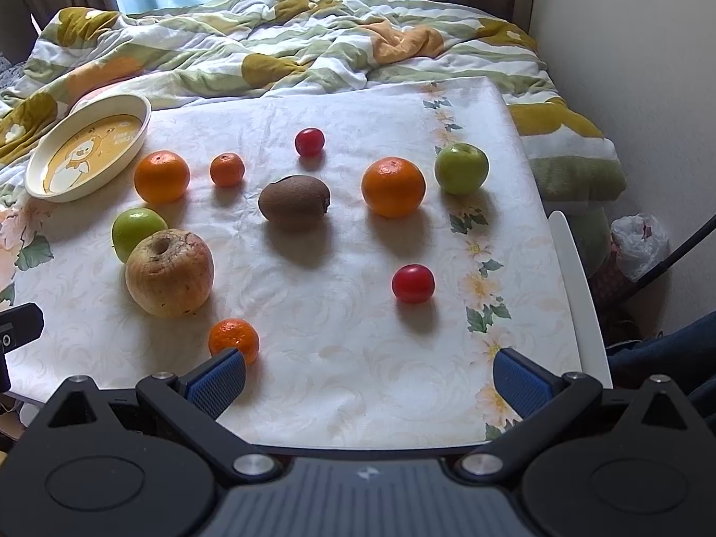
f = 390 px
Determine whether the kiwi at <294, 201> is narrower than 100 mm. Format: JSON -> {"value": true}
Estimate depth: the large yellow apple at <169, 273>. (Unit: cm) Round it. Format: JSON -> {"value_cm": 25}
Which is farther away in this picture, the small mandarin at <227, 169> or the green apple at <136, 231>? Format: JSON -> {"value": "small mandarin"}
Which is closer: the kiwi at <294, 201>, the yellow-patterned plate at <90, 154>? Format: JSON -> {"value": "kiwi"}
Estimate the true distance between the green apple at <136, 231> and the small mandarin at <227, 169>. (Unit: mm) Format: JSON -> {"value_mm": 109}
